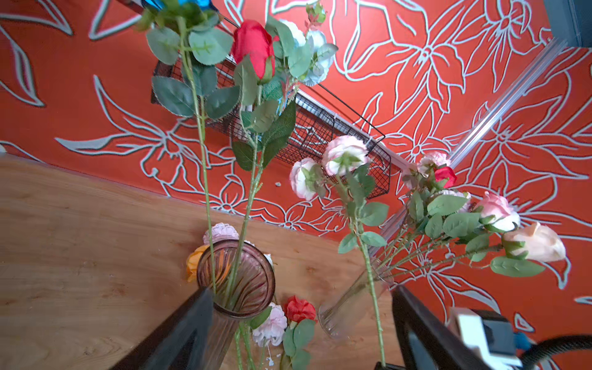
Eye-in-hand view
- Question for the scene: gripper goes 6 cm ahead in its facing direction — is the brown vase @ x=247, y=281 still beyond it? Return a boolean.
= True
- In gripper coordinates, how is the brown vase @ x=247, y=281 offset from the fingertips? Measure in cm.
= left 7.1 / down 15.9 / forward 13.4
